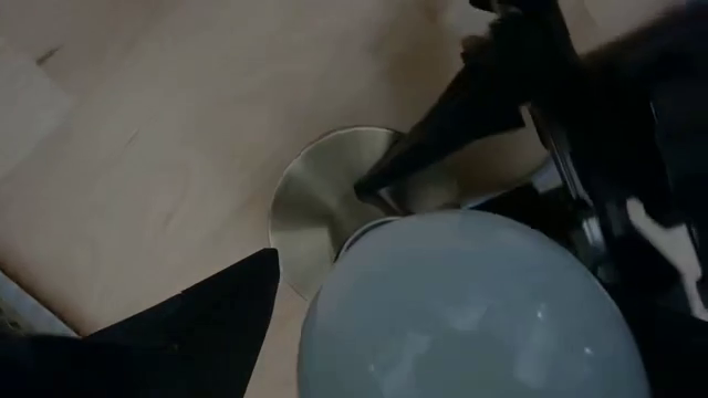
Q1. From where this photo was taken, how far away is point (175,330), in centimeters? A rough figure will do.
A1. 6cm

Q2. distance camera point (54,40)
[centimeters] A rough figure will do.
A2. 17cm

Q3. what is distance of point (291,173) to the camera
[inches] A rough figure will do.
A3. 8in

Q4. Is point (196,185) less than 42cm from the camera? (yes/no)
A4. Yes

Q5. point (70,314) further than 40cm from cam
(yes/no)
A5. No

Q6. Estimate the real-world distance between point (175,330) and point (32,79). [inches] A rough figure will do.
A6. 7in

